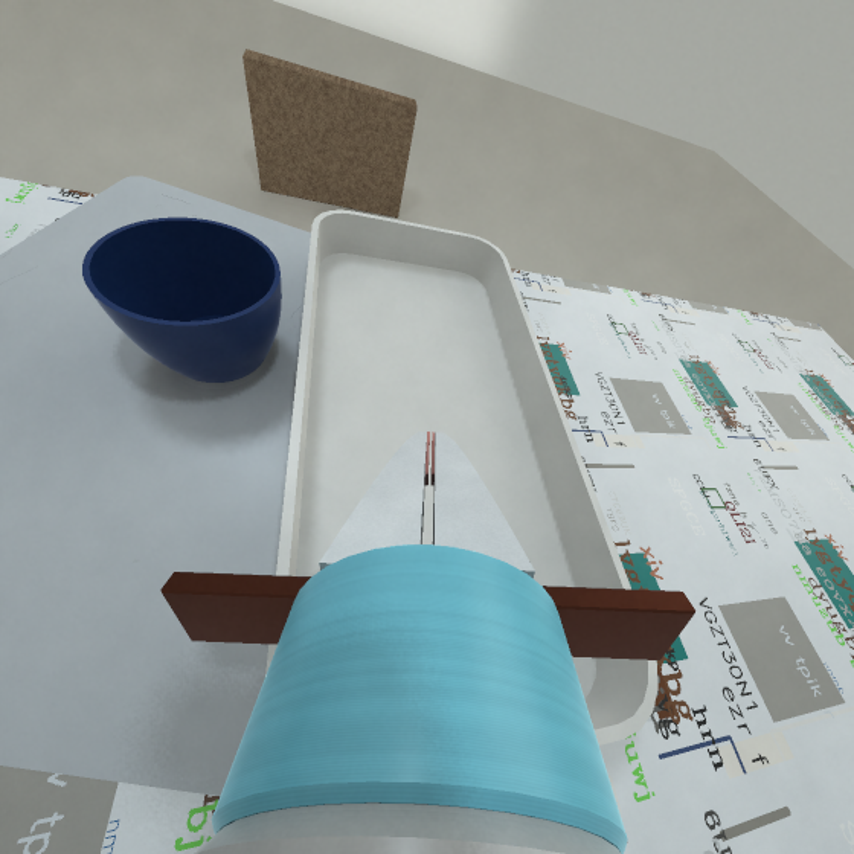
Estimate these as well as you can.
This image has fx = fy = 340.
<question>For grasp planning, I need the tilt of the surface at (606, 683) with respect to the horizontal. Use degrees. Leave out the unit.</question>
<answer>90</answer>
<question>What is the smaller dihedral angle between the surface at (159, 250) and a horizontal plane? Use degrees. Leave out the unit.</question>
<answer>84</answer>
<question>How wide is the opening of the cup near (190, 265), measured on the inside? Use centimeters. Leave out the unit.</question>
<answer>8.9</answer>
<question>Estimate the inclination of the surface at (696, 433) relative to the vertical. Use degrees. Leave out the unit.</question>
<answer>90</answer>
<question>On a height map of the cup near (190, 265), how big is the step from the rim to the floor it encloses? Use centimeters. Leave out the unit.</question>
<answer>6.3</answer>
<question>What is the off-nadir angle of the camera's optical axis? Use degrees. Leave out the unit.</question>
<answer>35</answer>
